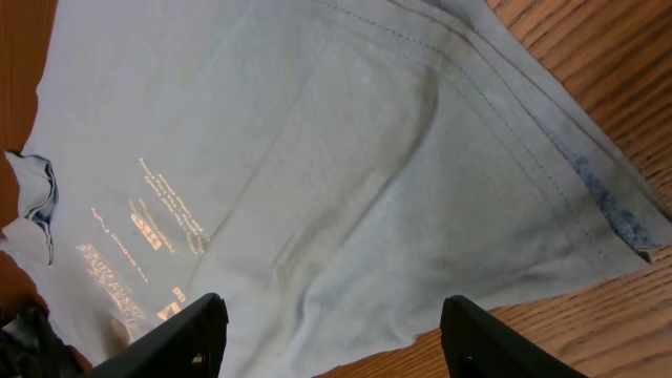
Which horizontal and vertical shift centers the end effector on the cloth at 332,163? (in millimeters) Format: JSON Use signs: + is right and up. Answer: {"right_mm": -1, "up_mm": 2}
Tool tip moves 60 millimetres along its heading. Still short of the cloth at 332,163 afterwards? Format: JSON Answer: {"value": true}
